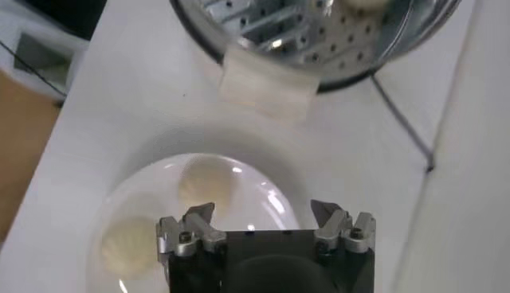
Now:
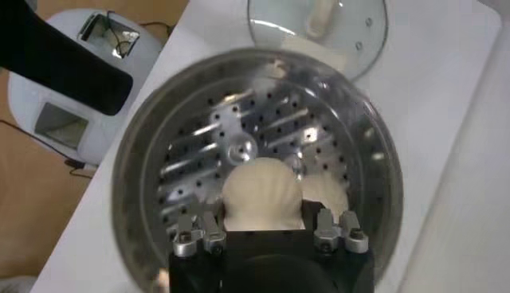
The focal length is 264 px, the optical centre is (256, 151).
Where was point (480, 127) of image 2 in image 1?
out of view
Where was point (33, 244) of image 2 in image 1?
hidden
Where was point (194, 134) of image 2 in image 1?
out of view
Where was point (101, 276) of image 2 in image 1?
[120, 136]
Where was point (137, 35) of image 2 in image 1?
out of view
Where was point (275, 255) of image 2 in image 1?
on the gripper
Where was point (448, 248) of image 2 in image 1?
[486, 86]
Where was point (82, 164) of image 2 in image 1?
hidden
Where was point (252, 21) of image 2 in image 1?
out of view
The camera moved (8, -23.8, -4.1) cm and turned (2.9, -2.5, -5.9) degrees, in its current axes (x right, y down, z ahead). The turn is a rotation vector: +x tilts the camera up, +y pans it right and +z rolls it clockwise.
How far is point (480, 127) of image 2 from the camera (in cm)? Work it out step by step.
In image 1: out of view, so can't triangulate
Depth by eye ~ 53.2 cm
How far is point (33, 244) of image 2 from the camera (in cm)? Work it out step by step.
In image 1: hidden, so can't triangulate
Depth by eye ~ 113.7 cm
